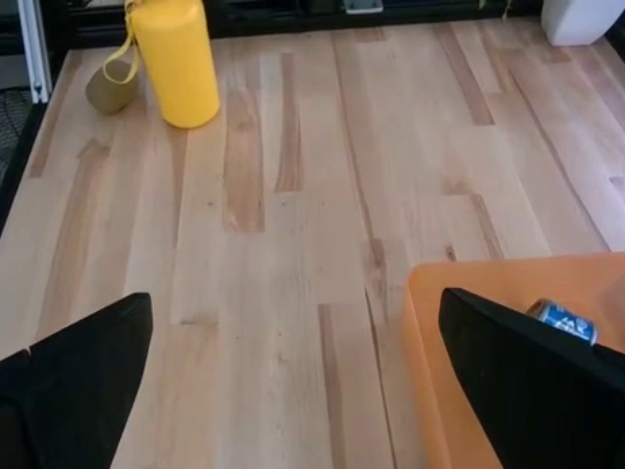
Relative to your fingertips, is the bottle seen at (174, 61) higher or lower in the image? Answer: higher
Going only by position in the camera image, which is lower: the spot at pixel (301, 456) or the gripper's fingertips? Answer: the spot at pixel (301, 456)
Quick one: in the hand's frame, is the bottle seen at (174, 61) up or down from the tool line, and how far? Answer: up: 0.068 metres
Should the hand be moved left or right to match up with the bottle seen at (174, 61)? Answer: left
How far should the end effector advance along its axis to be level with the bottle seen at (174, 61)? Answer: ~0.386 metres
